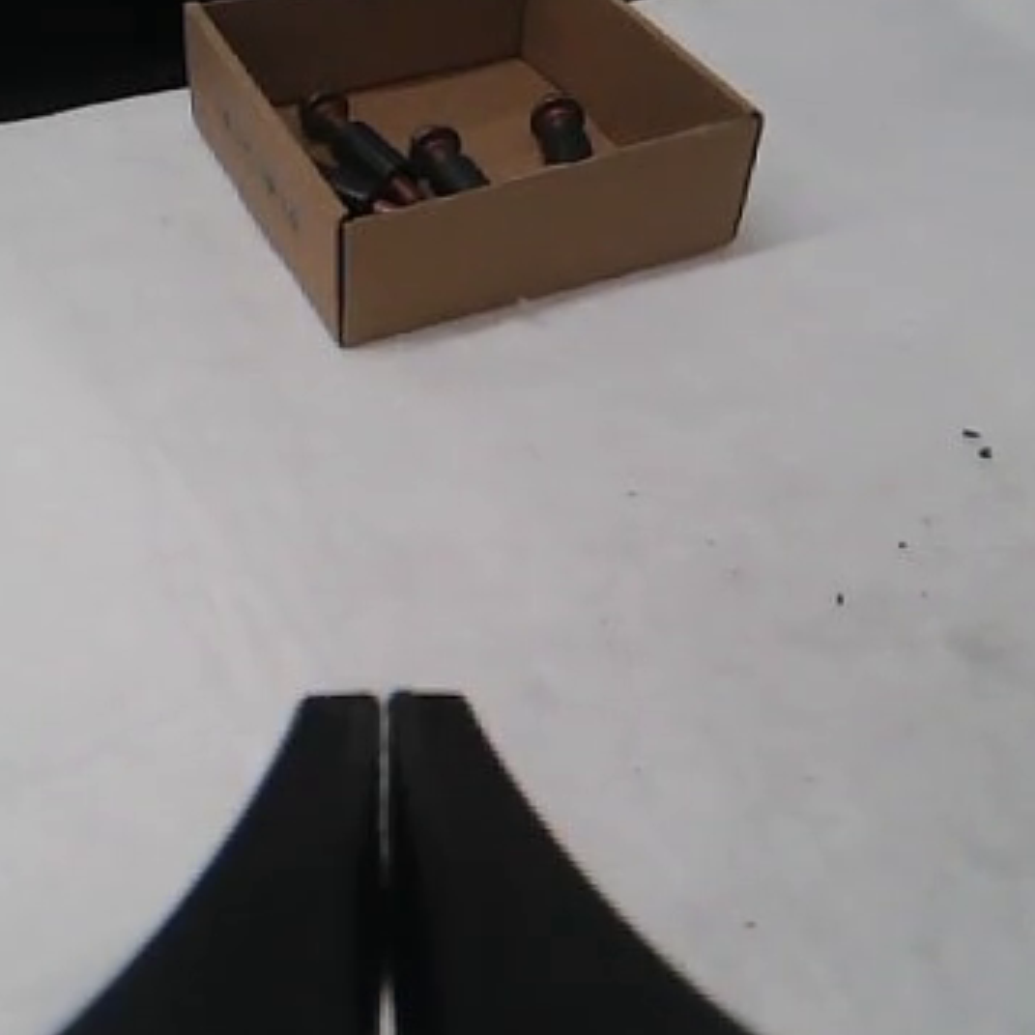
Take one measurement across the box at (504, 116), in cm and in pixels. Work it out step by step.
Actual size ≈ 16.8 cm
Endpoints: (232, 185), (704, 67)
Size in pixels = √((704 − 232)² + (185 − 67)²) = 487 px
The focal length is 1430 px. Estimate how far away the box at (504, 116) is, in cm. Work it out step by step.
Depth = focal length × actual size ÷ size in pixels = 1430 × 16.8 ÷ 487 = 49.3 cm
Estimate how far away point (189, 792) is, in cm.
33.0
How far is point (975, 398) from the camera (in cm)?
43.6
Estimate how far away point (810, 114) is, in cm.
56.4
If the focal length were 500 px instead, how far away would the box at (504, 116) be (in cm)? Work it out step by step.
Depth = focal length × actual size ÷ size in pixels = 500 × 16.8 ÷ 487 = 17.2 cm
